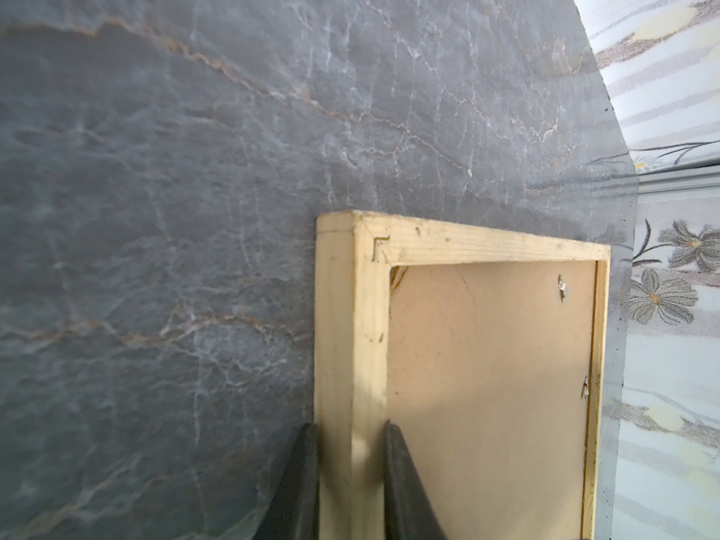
nearer the camera, pixel (72, 281) or pixel (344, 447) = pixel (72, 281)
d(pixel (344, 447), pixel (122, 514)) (centimeters) = 5.3
camera-to-pixel (276, 359) distance (centimeters) = 8.9
Euclidean distance pixel (700, 500) to pixel (276, 359) (centimeters) = 81.9
pixel (475, 353)/pixel (700, 500) closer to camera = pixel (475, 353)
range to pixel (664, 247) (centimeters) = 59.9
